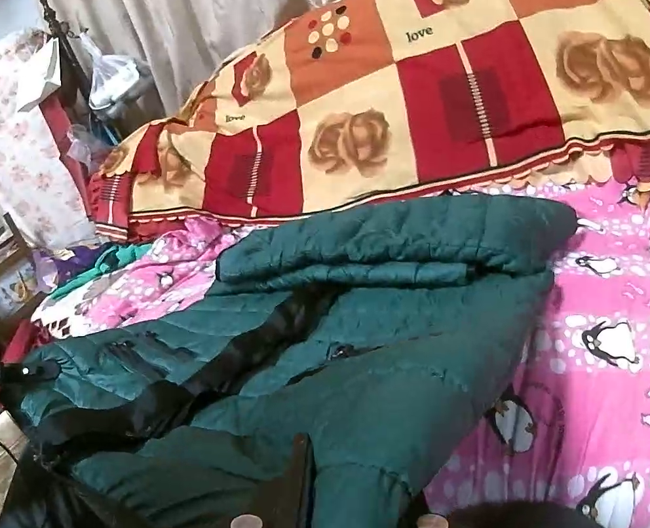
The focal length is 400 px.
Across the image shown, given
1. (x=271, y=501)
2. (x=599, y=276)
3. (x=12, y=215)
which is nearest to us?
(x=271, y=501)

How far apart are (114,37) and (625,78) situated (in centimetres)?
175.4

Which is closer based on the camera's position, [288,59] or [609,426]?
[609,426]

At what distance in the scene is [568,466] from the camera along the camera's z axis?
204mm

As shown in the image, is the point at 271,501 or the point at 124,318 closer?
the point at 271,501

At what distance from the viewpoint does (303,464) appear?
91mm

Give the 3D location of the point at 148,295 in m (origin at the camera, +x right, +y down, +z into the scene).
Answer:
(-0.390, 0.059, 0.837)

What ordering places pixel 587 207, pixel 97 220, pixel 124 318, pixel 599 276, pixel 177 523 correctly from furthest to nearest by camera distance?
pixel 97 220, pixel 124 318, pixel 587 207, pixel 599 276, pixel 177 523

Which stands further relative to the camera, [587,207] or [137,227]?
[137,227]

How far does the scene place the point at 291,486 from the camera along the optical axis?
82 mm

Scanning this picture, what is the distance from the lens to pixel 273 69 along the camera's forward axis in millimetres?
931

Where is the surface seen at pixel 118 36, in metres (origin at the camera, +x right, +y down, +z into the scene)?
(-0.850, -1.012, 1.356)

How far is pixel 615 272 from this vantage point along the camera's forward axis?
0.34 metres

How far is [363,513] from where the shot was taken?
0.08 meters

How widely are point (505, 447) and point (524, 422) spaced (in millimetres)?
22

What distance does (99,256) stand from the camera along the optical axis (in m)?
0.95

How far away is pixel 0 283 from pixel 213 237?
3.980 ft

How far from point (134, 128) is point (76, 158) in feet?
1.16

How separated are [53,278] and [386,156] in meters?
0.85

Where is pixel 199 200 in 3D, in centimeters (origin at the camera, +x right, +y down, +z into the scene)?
(-30.2, -16.3, 94.8)

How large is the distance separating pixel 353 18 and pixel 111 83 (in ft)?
3.39

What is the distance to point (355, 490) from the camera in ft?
0.27

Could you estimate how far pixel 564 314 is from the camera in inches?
12.10
